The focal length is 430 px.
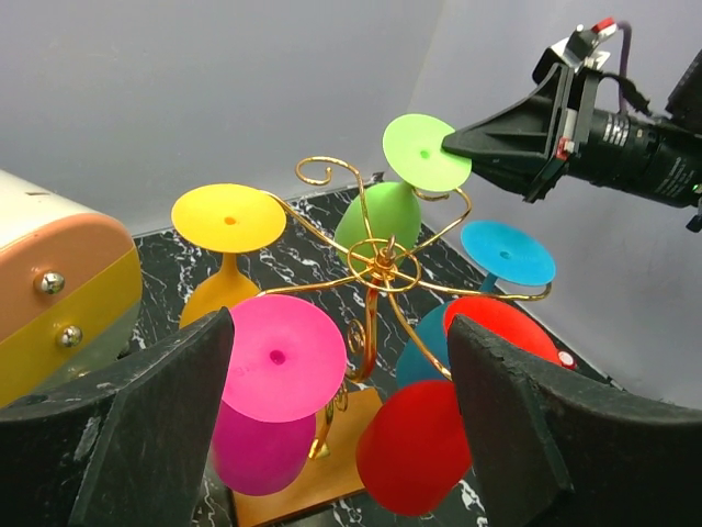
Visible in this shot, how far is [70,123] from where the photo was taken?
0.598 m

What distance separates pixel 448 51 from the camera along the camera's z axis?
86.4cm

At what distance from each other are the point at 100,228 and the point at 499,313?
14.62 inches

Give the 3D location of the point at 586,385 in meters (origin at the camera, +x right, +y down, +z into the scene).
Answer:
(0.048, 0.024, 0.084)

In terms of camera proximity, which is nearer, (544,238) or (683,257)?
(683,257)

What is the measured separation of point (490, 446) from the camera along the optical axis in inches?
4.10

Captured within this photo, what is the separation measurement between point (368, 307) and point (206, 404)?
22.1 centimetres

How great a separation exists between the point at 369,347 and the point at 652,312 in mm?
590

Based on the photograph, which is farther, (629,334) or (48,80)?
(629,334)

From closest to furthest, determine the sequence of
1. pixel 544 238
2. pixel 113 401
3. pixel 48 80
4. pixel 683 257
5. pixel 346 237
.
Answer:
1. pixel 113 401
2. pixel 346 237
3. pixel 48 80
4. pixel 683 257
5. pixel 544 238

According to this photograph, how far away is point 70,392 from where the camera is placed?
3.11 inches

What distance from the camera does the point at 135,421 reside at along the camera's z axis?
8.3 cm

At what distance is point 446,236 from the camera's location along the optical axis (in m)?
0.956

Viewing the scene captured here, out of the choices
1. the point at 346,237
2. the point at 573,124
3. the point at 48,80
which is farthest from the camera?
the point at 48,80

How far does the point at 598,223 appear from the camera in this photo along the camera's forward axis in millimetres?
720

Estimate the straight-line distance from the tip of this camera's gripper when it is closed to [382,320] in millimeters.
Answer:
581

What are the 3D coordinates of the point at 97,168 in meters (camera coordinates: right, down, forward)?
(-0.380, -0.151, 0.657)

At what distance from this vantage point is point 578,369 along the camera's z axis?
29.82 inches

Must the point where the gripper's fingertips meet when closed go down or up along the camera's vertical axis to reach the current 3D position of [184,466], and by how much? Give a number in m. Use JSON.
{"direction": "down", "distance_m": 0.031}

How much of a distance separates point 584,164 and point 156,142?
2.023ft

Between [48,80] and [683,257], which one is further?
[683,257]

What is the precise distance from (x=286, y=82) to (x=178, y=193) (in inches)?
10.97

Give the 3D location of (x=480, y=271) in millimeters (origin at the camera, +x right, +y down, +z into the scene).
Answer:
(284, 11, 885)

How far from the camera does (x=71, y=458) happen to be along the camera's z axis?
6.3 cm

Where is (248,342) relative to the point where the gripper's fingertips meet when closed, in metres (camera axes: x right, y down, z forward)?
(-0.049, 0.022, 0.083)

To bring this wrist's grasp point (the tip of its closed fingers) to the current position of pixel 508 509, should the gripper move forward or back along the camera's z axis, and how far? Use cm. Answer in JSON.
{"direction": "back", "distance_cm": 5.6}

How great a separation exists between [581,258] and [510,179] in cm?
49.9
